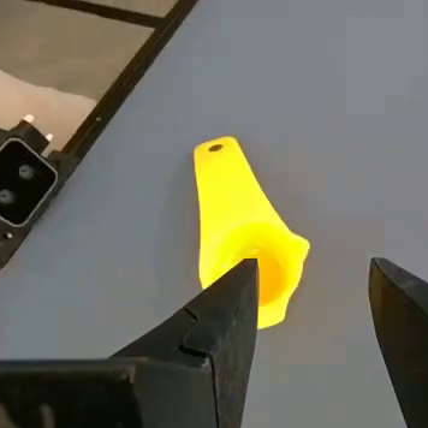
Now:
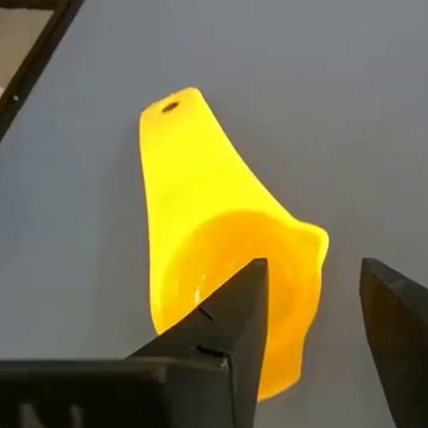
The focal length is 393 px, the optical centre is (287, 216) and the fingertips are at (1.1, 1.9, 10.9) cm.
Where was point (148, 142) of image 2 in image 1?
[200, 169]
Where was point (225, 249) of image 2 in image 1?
[245, 246]
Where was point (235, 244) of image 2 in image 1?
[251, 243]
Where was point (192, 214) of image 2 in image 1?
[227, 221]
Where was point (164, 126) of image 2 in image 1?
[210, 160]
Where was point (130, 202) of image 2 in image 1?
[182, 208]
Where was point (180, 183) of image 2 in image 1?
[221, 200]
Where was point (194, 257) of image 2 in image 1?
[226, 249]
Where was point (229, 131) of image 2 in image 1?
[255, 170]
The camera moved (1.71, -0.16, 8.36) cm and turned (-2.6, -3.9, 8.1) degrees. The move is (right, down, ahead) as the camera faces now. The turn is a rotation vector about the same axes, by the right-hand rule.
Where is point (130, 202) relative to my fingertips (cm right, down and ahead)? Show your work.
In image 1: (182, 208)
Lens distortion: small
With the camera's turn undone = (182, 208) rotated by (2.6, 3.9, -8.1) degrees = (209, 203)
Shift in x = 209 - 130 = 79 px
Pixels from centre = 209 - 287 = -78 px
Depth = (focal length * move right - pixels from centre * move ahead) / shift = (393 * 1.71 - (-78) * 8.36) / 79 = (672.03 - (-652.08)) / 79 = 1324.11 / 79 = 16.8 cm
Right of the camera = (x - centre x) * depth / focal length = (130 - 287) * 16.8 / 393 = -6.7 cm
Down from the camera = (y - centre y) * depth / focal length = (202 - 216) * 16.8 / 393 = -0.6 cm
Offset = (right, down, depth) - fingertips = (-6.7, -0.6, 16.8) - (1.1, 1.9, 10.9) = (-7.8, -2.5, 5.9) cm
Between the fingers? no
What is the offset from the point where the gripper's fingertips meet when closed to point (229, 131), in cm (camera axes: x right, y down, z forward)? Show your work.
In image 1: (255, 170)
Lens distortion: small
With the camera's turn undone = (255, 170) rotated by (2.6, 3.9, -8.1) degrees = (274, 155)
Shift in x = 274 - 229 = 45 px
Pixels from centre = 274 - 287 = -13 px
Depth = (focal length * move right - pixels from centre * move ahead) / shift = (393 * 1.71 - (-13) * 8.36) / 45 = (672.03 - (-108.68)) / 45 = 780.71 / 45 = 17.3 cm
Right of the camera = (x - centre x) * depth / focal length = (229 - 287) * 17.3 / 393 = -2.6 cm
Down from the camera = (y - centre y) * depth / focal length = (131 - 216) * 17.3 / 393 = -3.7 cm
Offset = (right, down, depth) - fingertips = (-2.6, -3.7, 17.3) - (1.1, 1.9, 10.9) = (-3.7, -5.6, 6.4) cm
Between the fingers? no
